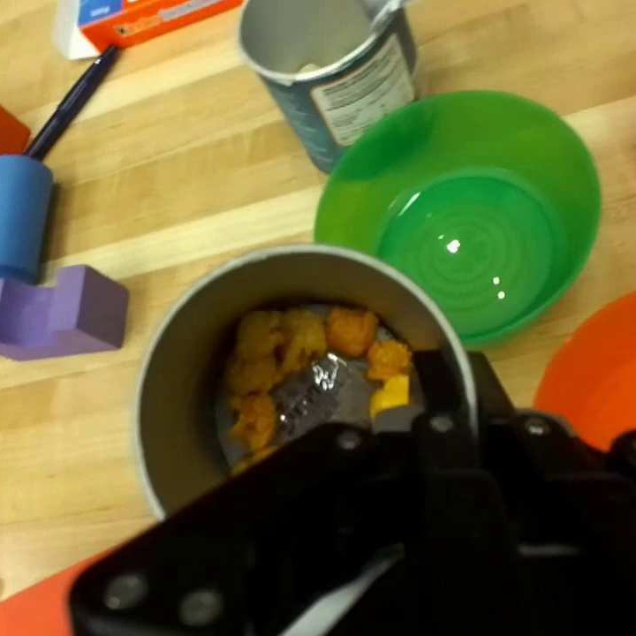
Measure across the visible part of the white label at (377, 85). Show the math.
Physical size ≈ 4.5 cm
Edge pixels: (325, 121), (407, 65)
Size in the image = √((407 − 325)² + (121 − 65)²) = 99 px
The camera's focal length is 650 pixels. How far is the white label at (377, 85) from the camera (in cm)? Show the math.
Depth = focal length × physical size ÷ size in the image = 650 × 4.5 ÷ 99 = 29.5 cm
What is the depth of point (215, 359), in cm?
19.4
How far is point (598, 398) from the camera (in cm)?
26.5
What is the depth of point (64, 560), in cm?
33.3
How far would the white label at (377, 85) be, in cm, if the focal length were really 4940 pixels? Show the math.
Depth = focal length × physical size ÷ size in the image = 4940 × 4.5 ÷ 99 = 224.5 cm
